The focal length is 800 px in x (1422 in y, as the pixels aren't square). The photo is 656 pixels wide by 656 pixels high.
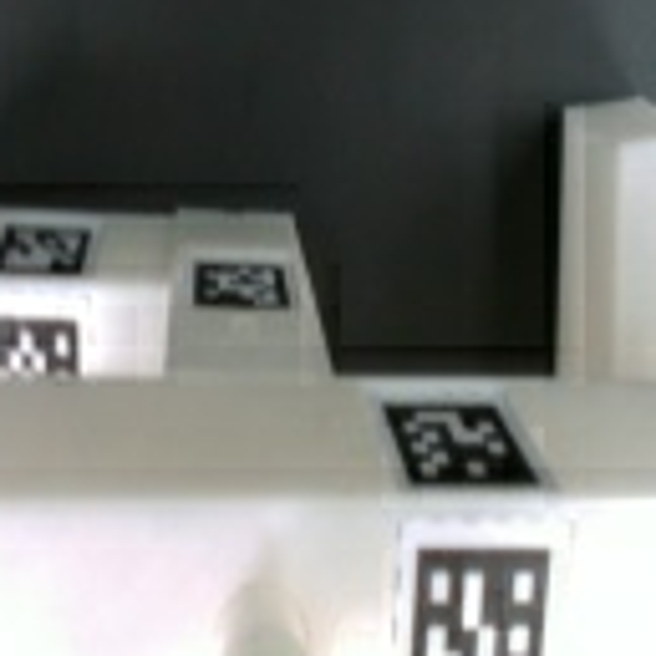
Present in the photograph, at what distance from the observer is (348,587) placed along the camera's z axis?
0.117 metres

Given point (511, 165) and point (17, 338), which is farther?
point (511, 165)

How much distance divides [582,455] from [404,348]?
9.2cm

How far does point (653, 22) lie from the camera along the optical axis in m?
0.216

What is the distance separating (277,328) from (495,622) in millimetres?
58

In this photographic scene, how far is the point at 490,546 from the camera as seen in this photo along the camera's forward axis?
11.9 centimetres

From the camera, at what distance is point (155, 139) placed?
0.201 m

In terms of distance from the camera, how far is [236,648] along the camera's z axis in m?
0.112

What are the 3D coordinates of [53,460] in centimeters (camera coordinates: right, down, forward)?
(-4.0, 1.1, 11.5)

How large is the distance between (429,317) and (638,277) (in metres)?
0.052

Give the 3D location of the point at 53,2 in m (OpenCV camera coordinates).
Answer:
(-0.067, -0.045, 0.193)

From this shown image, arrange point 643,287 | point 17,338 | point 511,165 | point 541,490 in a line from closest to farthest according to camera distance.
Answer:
point 541,490
point 17,338
point 643,287
point 511,165

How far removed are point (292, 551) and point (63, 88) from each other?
114 millimetres

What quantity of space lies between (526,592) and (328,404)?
0.035 meters

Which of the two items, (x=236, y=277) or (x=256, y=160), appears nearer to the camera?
(x=236, y=277)

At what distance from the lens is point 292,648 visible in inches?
4.47

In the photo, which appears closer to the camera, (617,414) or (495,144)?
(617,414)

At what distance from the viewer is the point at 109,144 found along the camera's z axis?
20.0cm

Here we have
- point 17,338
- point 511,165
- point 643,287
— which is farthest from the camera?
point 511,165

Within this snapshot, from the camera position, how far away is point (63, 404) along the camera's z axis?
0.126 m

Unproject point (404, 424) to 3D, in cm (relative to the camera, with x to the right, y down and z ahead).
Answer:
(1.2, 0.9, 13.2)

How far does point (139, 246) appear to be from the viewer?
190 mm
